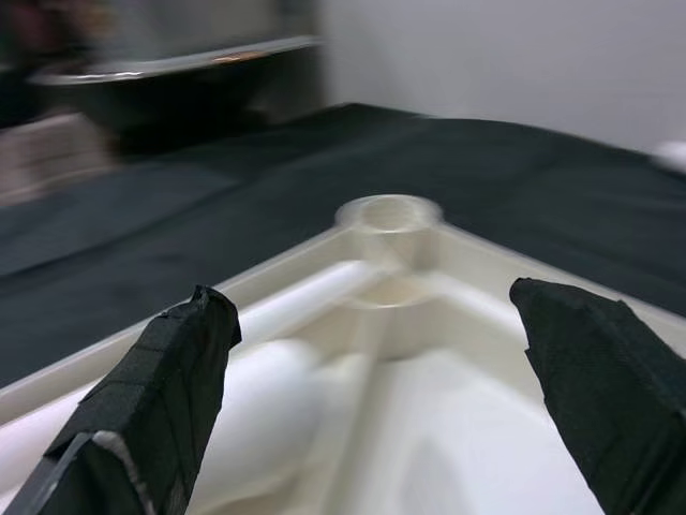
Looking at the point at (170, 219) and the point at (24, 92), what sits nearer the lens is the point at (170, 219).
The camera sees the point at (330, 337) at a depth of 25 cm.
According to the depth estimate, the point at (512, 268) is 27 cm from the camera.
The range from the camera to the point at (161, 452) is 7 cm.
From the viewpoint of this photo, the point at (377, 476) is 17 cm away.
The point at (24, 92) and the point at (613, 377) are 105 cm apart.
